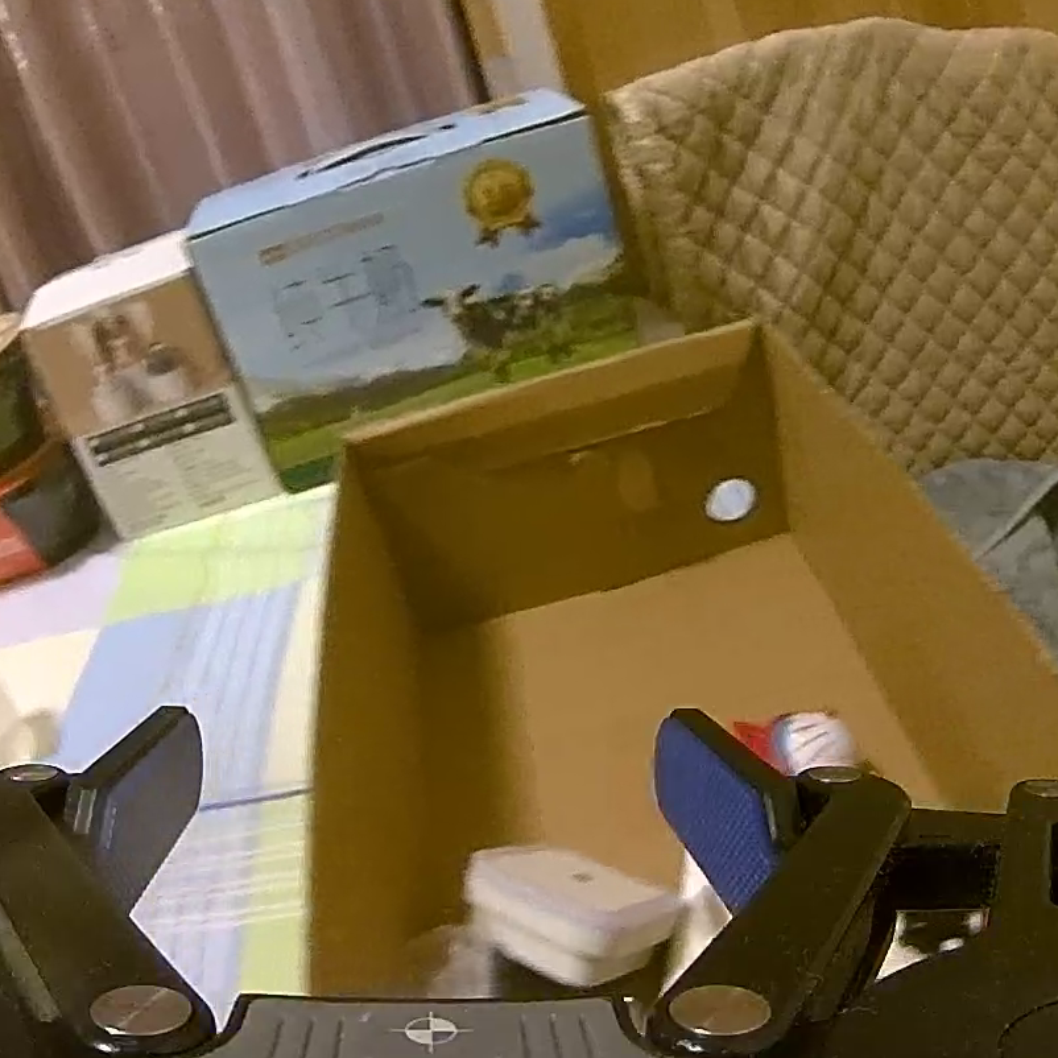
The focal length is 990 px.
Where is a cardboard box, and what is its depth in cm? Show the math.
Position in the image: (428, 264)
Edges: (229, 353), (613, 209)
Size in the image = sqrt((613 - 229)^2 + (353 - 209)^2) = 410 px
Physical size: about 27.5 cm
Distance from the camera = focal length * physical size / size in the image = 990 * 27.5 / 410 = 66.4 cm
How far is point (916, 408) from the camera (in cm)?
78.5
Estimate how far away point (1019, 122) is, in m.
0.677
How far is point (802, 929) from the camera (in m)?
0.066
